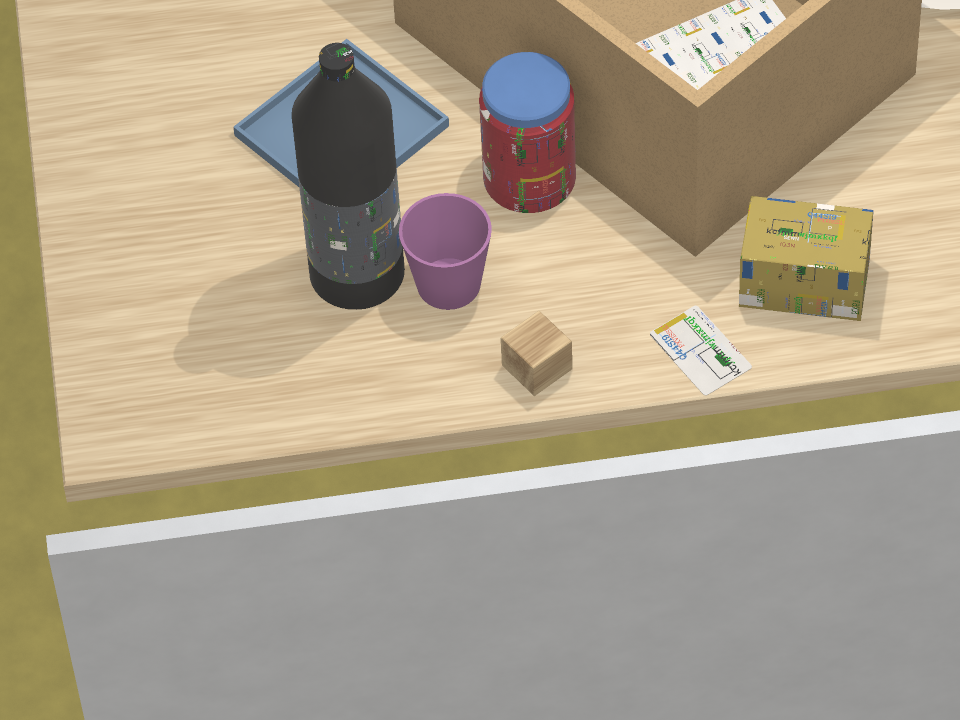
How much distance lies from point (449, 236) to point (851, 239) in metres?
0.368

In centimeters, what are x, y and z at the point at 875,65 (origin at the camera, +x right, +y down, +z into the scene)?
(36.7, -27.3, 379.4)

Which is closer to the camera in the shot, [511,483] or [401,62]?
[511,483]

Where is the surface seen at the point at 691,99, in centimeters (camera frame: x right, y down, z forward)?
(18.5, -22.8, 358.2)

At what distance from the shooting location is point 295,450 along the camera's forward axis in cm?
364.8

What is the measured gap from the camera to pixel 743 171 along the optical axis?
3.723 metres

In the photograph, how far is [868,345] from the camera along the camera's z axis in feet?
12.118

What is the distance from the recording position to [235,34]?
12.885 feet

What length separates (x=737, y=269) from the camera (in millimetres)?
3747

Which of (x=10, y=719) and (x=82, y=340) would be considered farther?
(x=10, y=719)

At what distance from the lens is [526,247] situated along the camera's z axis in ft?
12.367

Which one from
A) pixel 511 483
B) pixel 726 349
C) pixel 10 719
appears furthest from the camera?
pixel 10 719

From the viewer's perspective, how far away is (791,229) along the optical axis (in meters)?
3.678

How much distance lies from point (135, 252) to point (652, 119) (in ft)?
1.649

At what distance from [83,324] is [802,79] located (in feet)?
2.267

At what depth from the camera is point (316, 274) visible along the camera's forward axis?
3.719 meters

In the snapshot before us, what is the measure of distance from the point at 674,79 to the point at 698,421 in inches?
47.17
